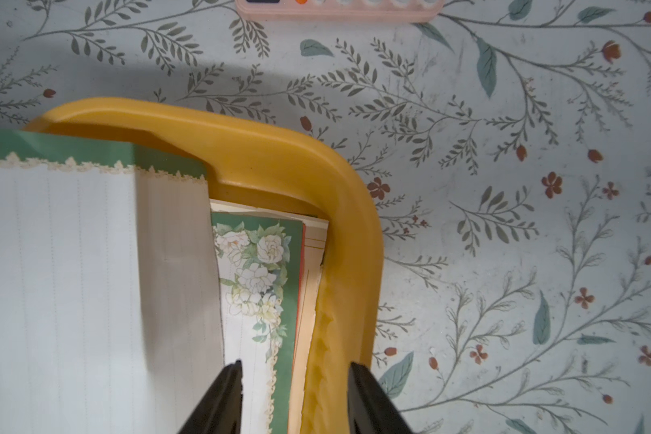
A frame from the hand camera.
In image terms, is the pink calculator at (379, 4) left of the end effector? Yes or no?

No.

Robot self-check: advance 250 mm in gripper direction; still short of the pink calculator? Yes or no?

No.

